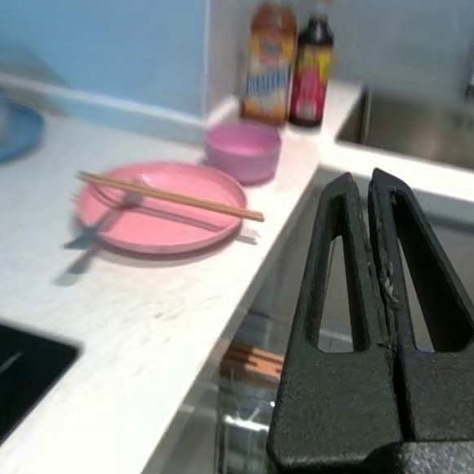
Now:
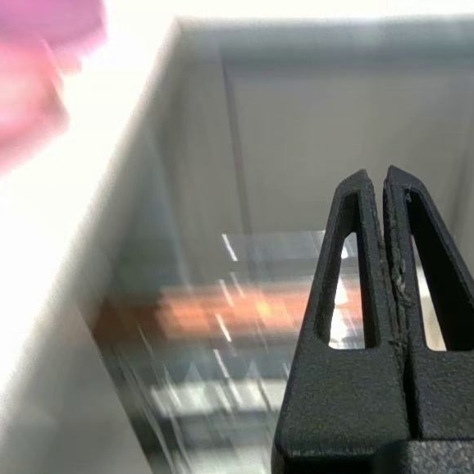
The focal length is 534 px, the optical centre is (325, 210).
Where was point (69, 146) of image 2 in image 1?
[244, 252]
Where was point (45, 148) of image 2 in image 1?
[232, 249]
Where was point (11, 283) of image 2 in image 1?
[203, 323]
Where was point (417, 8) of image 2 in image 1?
out of view
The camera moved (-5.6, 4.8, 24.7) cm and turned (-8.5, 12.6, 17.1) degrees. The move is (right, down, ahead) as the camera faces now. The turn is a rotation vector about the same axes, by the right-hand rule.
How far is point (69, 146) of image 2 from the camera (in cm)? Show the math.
Match in image 1: (244, 252)
Lens distortion: small
Without the rotation = (244, 252) rotated by (8.5, -12.6, -17.1) degrees = (125, 215)
Shift in y = 215 - 146 = 69 px
Pixels from centre = 215 - 210 = 5 px
Depth = (focal length * move down - pixels from centre * move ahead) / shift = (534 * 4.8 - 5 * 24.7) / 69 = (2563.2 - 123.5) / 69 = 2439.7 / 69 = 35.4 cm
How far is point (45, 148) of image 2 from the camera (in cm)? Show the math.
Match in image 1: (232, 249)
Lens distortion: small
Without the rotation = (232, 249) rotated by (8.5, -12.6, -17.1) degrees = (111, 216)
Shift in y = 216 - 148 = 68 px
Pixels from centre = 216 - 210 = 6 px
Depth = (focal length * move down - pixels from centre * move ahead) / shift = (534 * 4.8 - 6 * 24.7) / 68 = (2563.2 - 148.2) / 68 = 2415 / 68 = 35.5 cm
